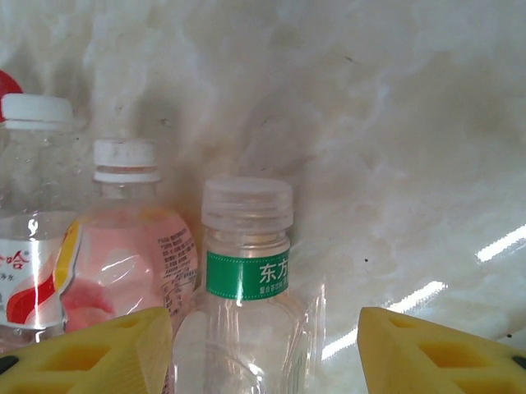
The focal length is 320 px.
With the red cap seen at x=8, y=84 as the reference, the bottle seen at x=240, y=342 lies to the right in the picture.
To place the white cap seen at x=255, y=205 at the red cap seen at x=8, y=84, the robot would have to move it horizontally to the left in the image.
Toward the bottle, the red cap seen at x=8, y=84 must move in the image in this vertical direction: down.
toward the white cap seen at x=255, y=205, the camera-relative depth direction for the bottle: closer
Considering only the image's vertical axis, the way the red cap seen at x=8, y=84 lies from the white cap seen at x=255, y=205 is up.
